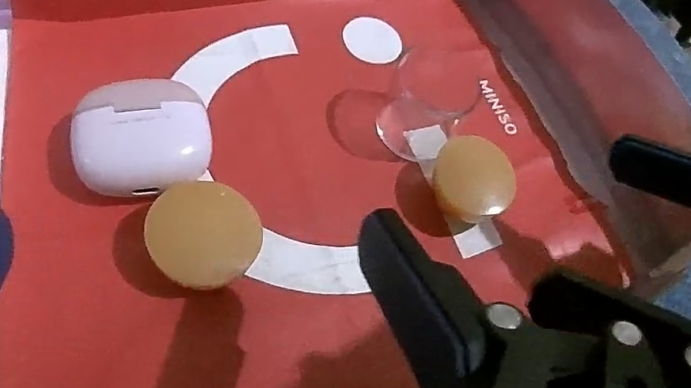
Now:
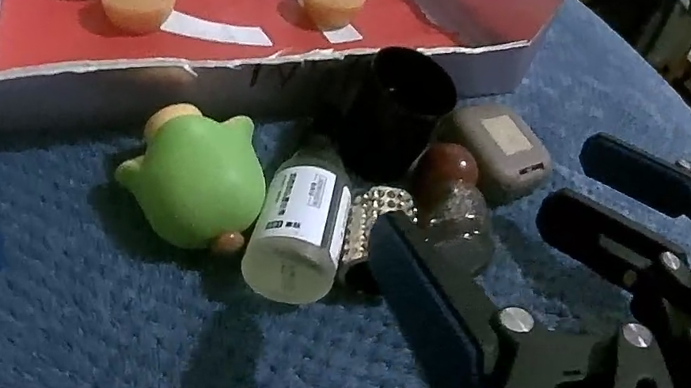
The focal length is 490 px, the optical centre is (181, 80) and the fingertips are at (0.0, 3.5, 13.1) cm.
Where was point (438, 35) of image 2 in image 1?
[585, 216]
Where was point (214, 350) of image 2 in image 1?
out of view
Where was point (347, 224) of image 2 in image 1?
out of view
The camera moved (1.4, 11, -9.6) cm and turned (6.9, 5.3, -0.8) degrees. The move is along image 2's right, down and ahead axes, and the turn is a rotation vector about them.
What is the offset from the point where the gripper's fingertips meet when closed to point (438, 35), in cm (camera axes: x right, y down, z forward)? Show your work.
Match in image 1: (585, 216)
Lens distortion: too large to triangulate
Depth by eye ≈ 26.7 cm
Right of the camera ≈ 15.6 cm
Down from the camera ≈ -2.7 cm
From the fingertips = (right, down, depth) − fingertips = (15.6, -2.7, 26.7) − (0.0, 3.5, 13.1) = (15.6, -6.2, 13.6) cm
Between the fingers? no
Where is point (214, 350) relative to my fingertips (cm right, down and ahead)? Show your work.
Match in image 1: out of view, so can't triangulate
Depth by eye ≈ 12.7 cm
Right of the camera ≈ 1.0 cm
Down from the camera ≈ 7.9 cm
From the fingertips = (right, down, depth) − fingertips = (1.0, 7.9, 12.7) − (0.0, 3.5, 13.1) = (1.0, 4.4, -0.4) cm
Between the fingers? no
